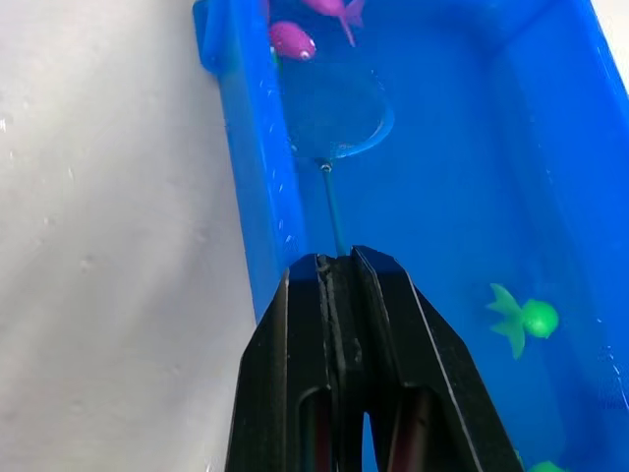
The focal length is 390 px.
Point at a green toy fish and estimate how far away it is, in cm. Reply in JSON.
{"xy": [536, 319], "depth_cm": 18.8}
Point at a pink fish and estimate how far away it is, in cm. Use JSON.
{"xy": [291, 43], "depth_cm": 18.1}
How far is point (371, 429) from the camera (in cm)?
6.4
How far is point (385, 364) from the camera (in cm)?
6.0
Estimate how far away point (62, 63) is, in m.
0.169
